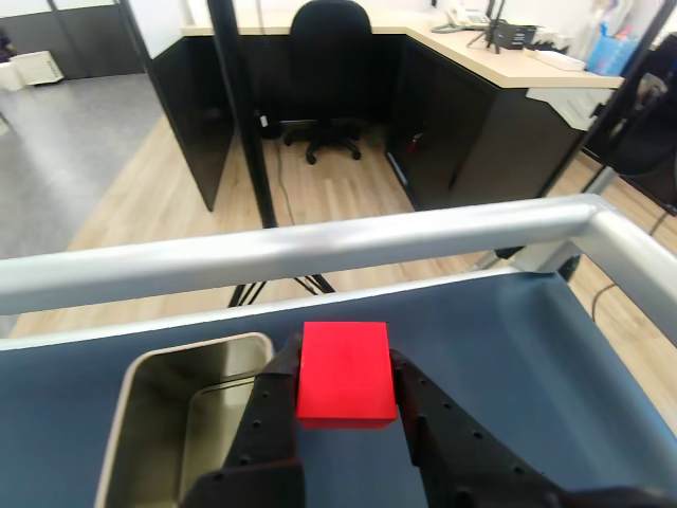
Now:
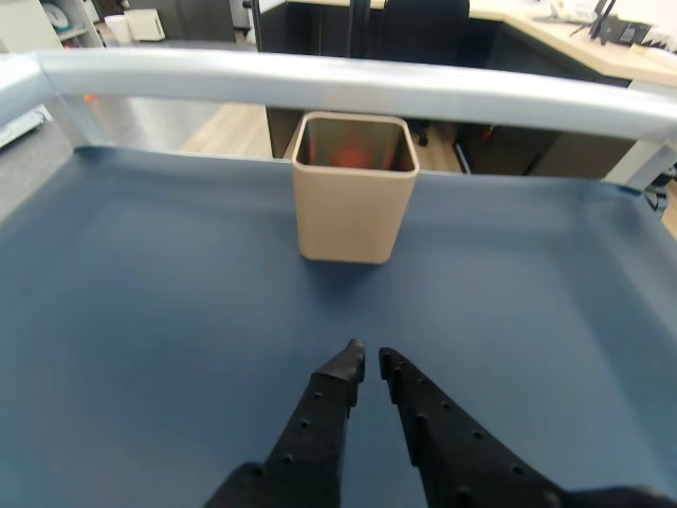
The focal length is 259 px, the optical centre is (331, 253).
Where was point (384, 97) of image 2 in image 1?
[266, 263]
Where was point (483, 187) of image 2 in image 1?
[399, 302]
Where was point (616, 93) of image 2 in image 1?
[503, 207]
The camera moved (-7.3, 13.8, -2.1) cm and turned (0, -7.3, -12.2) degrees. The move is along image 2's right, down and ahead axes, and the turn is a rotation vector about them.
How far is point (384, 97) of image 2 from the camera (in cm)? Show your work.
Match in image 1: (266, 263)
Lens distortion: small
Without the rotation = (266, 263) rotated by (0, 7.3, 12.2) degrees = (299, 253)
Parallax in y = 253 − 97 = 156 px
Pixels from centre = 253 − 253 = 0 px
Depth = (focal length × move down − pixels from centre × move ahead) ÷ parallax = (259 × 13.8 − 0 × (-2.1)) ÷ 156 = (3574.2 − 0) ÷ 156 = 3574.2 ÷ 156 = 22.9 cm
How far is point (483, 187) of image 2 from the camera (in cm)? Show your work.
Match in image 1: (399, 302)
Lens distortion: small
Without the rotation = (399, 302) rotated by (0, 7.3, 12.2) degrees = (423, 321)
Parallax in y = 321 − 187 = 134 px
Pixels from centre = 321 − 253 = 68 px
Depth = (focal length × move down − pixels from centre × move ahead) ÷ parallax = (259 × 13.8 − 68 × (-2.1)) ÷ 134 = (3574.2 − (-142.8)) ÷ 134 = 3717 ÷ 134 = 27.7 cm
